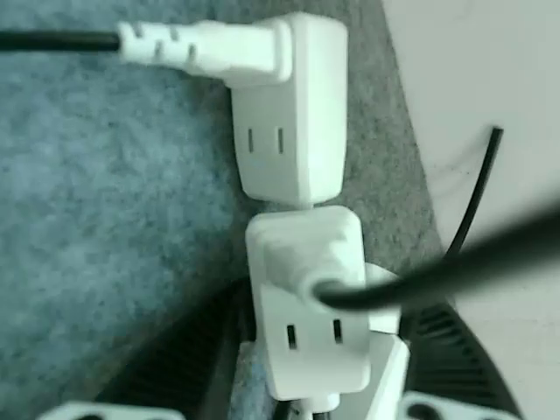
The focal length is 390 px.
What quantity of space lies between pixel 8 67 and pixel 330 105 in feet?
0.241

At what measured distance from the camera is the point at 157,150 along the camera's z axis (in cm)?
10.4

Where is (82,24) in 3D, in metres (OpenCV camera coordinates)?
(-0.047, -0.042, 0.089)

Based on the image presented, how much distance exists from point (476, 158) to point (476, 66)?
0.046 metres

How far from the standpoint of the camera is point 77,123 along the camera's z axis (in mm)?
90

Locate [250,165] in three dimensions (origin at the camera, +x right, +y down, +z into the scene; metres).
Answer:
(-0.012, -0.013, 0.117)

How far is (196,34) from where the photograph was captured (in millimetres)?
89

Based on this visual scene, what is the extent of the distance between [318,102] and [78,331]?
0.081m

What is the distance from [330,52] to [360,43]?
0.228ft

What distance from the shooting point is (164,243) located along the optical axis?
0.107m

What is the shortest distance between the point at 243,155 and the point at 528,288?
196 millimetres

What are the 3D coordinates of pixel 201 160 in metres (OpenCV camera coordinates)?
(-0.025, -0.014, 0.114)

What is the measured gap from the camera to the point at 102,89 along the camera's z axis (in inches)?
3.68

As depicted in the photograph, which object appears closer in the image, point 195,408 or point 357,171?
point 195,408

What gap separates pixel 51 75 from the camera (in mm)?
85

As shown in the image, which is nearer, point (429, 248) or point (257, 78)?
point (257, 78)

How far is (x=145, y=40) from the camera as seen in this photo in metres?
0.085

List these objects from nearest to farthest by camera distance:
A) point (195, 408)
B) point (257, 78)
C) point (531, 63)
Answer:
point (195, 408) → point (257, 78) → point (531, 63)

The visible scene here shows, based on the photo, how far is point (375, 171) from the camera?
180 mm

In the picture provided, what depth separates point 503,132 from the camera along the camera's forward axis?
0.181m

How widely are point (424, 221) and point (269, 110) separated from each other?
0.142m

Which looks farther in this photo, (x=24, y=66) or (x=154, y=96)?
(x=154, y=96)

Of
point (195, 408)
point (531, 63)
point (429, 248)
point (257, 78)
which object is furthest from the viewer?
point (429, 248)
